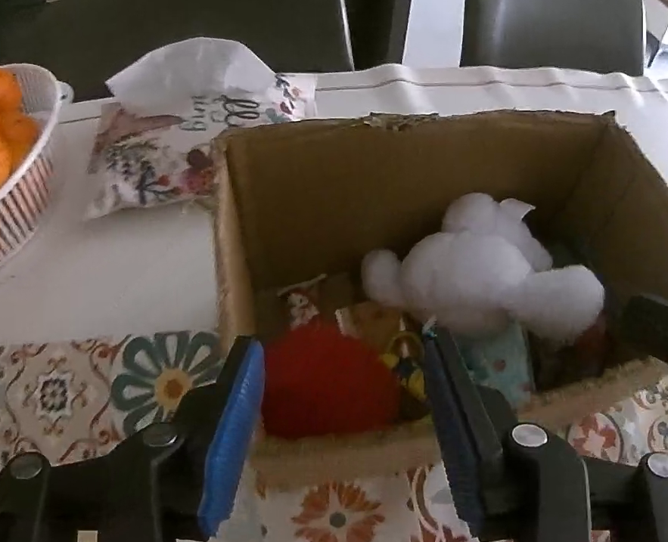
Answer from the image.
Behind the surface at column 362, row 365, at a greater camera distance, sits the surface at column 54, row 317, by 8.4cm.
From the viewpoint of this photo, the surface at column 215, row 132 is 34.9cm away.
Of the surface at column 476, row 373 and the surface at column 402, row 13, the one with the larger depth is the surface at column 402, row 13.
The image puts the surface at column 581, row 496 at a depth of 6.2cm.
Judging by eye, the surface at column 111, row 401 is 28.8cm from the camera.
